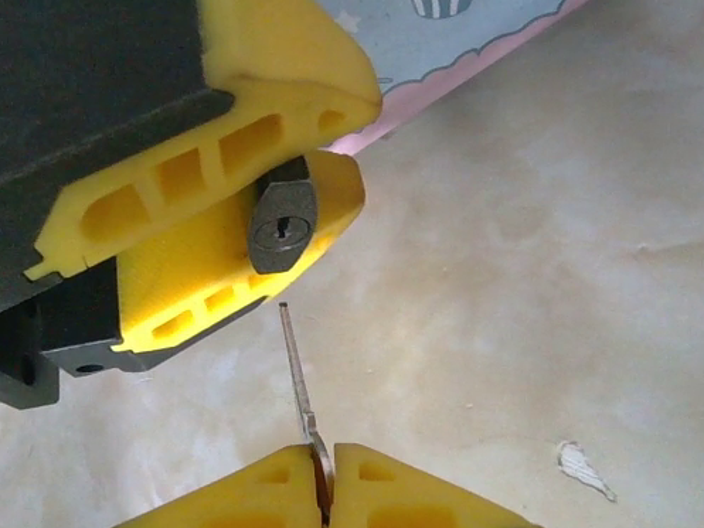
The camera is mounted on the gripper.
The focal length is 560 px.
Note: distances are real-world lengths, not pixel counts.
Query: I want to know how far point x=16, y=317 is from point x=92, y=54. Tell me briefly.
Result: About 6 cm.
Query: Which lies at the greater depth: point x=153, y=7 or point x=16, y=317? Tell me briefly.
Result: The more distant is point x=16, y=317.
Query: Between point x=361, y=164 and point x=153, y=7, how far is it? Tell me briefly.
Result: Estimated: 10 cm.
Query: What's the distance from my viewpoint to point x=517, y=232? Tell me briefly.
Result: Roughly 14 cm.
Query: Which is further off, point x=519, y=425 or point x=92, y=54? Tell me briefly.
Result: Point x=519, y=425 is further.
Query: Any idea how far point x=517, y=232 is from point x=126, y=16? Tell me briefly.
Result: approx 10 cm
